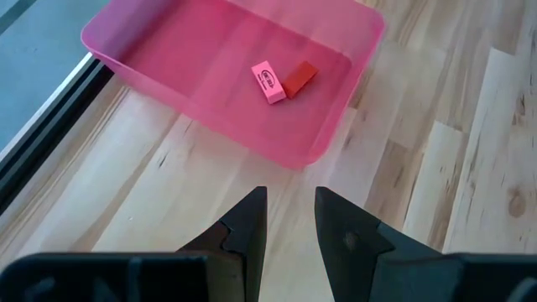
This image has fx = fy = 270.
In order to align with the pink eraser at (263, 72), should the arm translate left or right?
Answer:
Left, that's it.
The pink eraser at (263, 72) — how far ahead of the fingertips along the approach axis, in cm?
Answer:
23.5 centimetres from the fingertips.
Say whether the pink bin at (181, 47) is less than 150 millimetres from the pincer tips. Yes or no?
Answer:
No
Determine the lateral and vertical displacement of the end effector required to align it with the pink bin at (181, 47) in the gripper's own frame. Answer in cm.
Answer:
Shift 12.0 centimetres left and 6.4 centimetres up.
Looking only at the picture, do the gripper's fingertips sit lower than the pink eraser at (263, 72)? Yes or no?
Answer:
Yes.
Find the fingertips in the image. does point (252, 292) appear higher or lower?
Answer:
Point (252, 292) is lower in the image.
